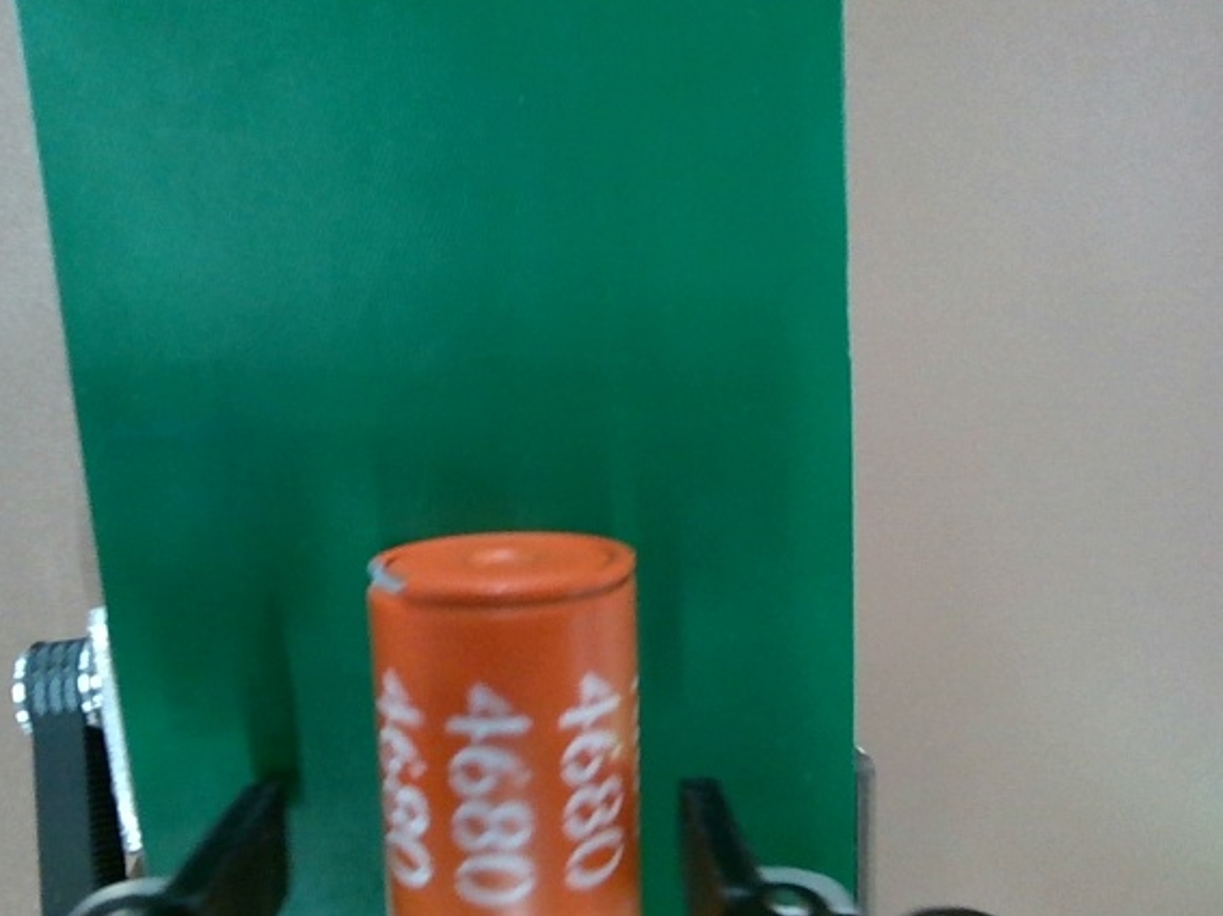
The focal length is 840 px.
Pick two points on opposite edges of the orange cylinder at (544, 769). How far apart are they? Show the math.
Actual span ~ 4.0 cm
Edge pixels: (381, 772), (636, 768)
Apparent span = sqrt((636 - 381)**2 + (772 - 768)**2) = 255 px
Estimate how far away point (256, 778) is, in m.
0.157
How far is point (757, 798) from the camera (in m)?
0.180
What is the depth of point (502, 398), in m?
0.157
